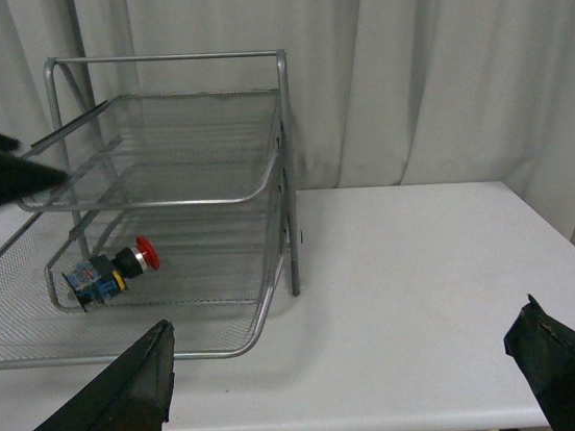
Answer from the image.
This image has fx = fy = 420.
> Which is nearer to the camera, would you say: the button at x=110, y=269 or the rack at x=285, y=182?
The button
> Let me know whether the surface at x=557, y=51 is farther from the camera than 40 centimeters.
Yes
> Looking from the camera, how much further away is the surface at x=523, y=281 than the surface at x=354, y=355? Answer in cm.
9.6 centimeters
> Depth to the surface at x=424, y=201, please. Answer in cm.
71.0 centimeters
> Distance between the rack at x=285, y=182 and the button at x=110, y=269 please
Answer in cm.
20.9 centimeters
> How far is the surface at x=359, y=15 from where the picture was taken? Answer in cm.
59.8 centimeters
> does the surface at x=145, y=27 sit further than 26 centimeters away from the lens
Yes
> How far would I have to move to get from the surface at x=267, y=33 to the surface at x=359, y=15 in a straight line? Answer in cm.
13.6 centimeters
